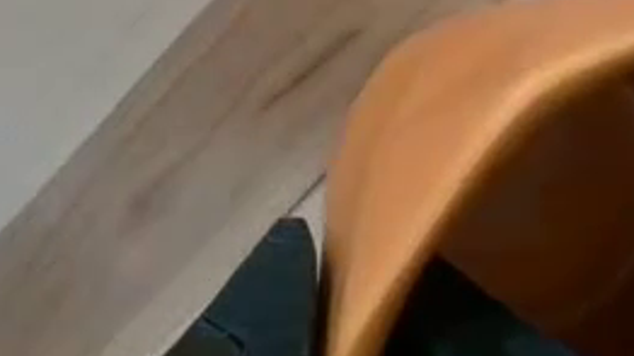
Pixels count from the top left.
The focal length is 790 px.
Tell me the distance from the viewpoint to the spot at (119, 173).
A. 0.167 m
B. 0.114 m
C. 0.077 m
A
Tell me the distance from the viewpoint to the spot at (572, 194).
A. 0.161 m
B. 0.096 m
A
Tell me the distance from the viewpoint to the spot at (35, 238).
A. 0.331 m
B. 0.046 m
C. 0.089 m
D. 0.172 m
D
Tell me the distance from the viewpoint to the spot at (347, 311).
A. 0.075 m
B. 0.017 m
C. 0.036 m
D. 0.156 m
A
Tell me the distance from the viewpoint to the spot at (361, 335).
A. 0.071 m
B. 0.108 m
A
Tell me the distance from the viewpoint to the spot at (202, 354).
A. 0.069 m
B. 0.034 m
A
